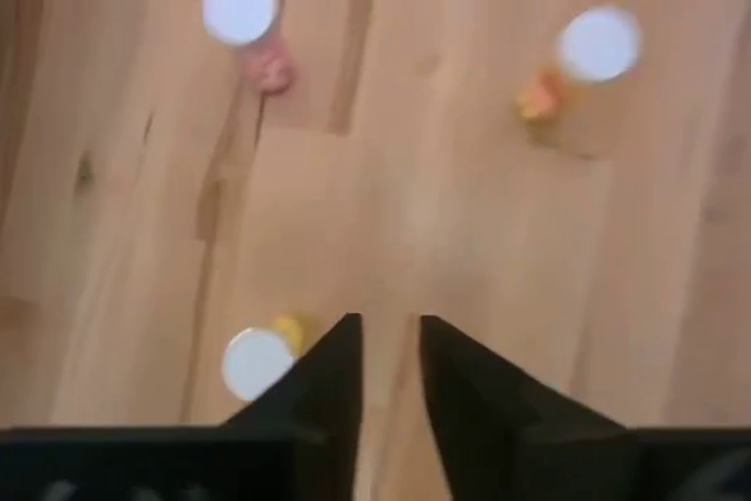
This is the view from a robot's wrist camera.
- fingertips to the yellow bottle at (260, 361) along approach axis: 2in.
- lateral correction for the yellow bottle at (260, 361): Left.
